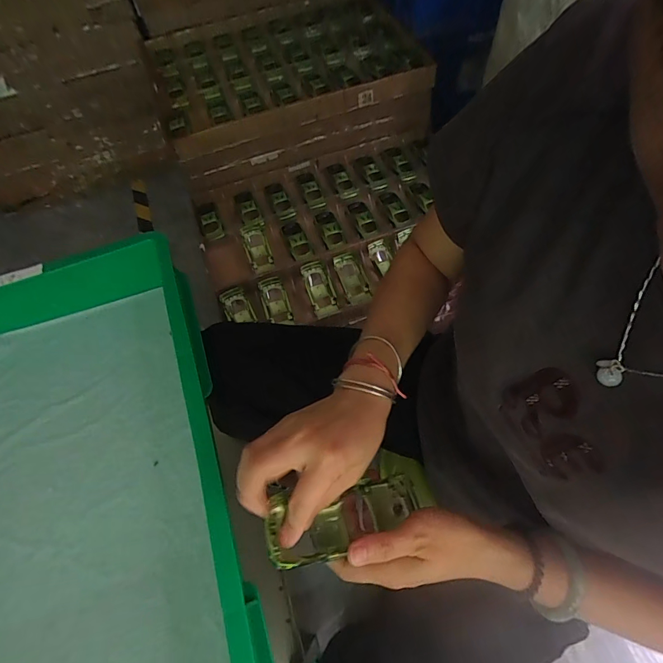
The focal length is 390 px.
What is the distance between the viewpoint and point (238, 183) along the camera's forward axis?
95.4 cm

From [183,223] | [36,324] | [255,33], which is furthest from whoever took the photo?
[183,223]

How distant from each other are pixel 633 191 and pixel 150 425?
43.9 centimetres

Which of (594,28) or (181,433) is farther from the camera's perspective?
(181,433)

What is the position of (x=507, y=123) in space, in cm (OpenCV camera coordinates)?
(11.2, -13.2, 24.7)

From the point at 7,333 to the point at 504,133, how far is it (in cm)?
56.1

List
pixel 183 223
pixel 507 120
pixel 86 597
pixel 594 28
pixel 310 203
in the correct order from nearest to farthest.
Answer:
pixel 594 28
pixel 507 120
pixel 86 597
pixel 310 203
pixel 183 223

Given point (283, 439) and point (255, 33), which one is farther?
point (255, 33)

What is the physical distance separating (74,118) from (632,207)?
150.0 cm

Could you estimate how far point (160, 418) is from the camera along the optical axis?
413 millimetres

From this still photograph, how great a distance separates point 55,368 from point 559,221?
0.514 meters

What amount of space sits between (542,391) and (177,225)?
49.49 inches

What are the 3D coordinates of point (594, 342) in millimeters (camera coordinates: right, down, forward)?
(152, 6, 224)

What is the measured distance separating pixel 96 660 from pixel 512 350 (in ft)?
1.345

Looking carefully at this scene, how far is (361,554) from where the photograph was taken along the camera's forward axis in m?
0.275

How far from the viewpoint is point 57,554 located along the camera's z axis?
1.168 feet

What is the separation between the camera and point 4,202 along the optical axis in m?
1.316

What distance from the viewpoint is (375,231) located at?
86.1 centimetres

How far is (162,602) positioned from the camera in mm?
335

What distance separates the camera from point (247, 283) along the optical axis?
805mm

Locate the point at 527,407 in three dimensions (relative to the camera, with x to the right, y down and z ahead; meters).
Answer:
(0.130, 0.050, 0.257)

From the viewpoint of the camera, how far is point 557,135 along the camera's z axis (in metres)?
0.221
